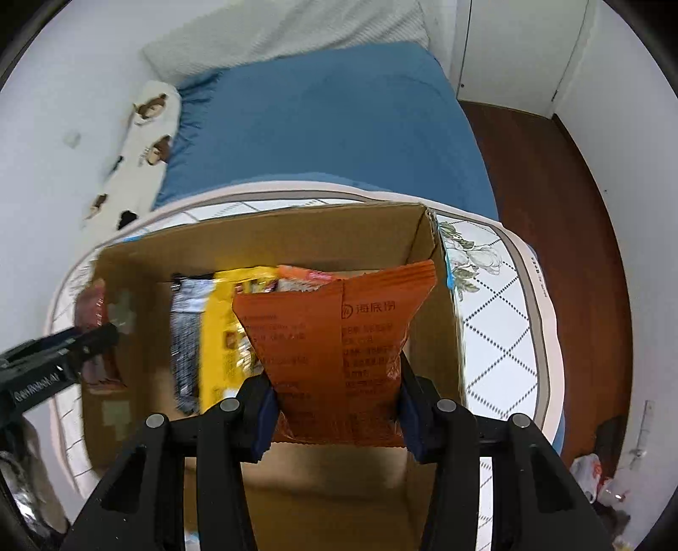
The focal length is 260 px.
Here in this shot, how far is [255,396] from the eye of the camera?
82mm

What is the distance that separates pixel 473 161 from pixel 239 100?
35.84 inches

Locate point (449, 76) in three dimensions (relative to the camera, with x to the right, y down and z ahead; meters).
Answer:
(0.654, -1.198, 1.045)

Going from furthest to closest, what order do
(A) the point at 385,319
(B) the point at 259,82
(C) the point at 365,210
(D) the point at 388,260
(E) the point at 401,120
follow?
1. (B) the point at 259,82
2. (E) the point at 401,120
3. (D) the point at 388,260
4. (C) the point at 365,210
5. (A) the point at 385,319

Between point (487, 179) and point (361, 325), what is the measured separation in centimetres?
77.8

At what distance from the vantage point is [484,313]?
23.8 centimetres

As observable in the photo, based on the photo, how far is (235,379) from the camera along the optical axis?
0.687ft

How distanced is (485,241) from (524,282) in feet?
0.239

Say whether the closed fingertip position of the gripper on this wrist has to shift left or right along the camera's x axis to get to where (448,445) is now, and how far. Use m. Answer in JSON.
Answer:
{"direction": "right", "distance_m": 0.029}

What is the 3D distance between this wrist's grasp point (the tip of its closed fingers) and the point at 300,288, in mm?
113

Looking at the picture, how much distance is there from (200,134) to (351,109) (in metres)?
0.601

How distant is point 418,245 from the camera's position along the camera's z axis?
18.6 centimetres

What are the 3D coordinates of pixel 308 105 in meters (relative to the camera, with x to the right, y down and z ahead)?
(-0.096, -0.622, 0.758)

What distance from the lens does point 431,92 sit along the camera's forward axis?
704mm

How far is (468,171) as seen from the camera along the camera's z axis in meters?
0.618

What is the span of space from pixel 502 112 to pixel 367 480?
190.0 cm

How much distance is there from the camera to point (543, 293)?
0.849 ft

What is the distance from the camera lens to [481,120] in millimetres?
1140

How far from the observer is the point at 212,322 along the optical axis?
223mm

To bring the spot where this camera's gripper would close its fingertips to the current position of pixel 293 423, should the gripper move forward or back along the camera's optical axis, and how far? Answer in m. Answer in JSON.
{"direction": "back", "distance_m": 0.034}

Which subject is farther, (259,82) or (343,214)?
(259,82)

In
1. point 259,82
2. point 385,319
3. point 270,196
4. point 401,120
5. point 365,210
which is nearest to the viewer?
point 385,319

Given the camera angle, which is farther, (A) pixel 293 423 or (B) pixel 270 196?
(B) pixel 270 196

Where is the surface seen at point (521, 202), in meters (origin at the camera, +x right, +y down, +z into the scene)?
(0.894, -0.393, 0.988)

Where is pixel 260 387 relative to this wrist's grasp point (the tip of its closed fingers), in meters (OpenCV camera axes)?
(-0.029, 0.001, -0.041)

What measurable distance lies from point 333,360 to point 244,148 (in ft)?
2.863
